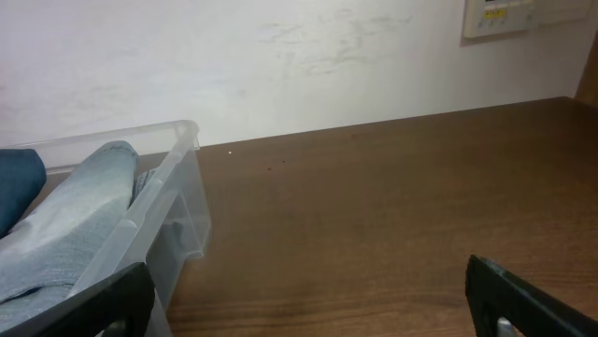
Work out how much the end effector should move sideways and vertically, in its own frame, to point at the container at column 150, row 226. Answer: left: 4.1 inches and down: 2.2 inches
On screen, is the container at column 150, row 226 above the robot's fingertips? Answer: yes
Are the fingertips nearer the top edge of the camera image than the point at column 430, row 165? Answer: no
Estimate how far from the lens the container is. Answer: 8.4 inches
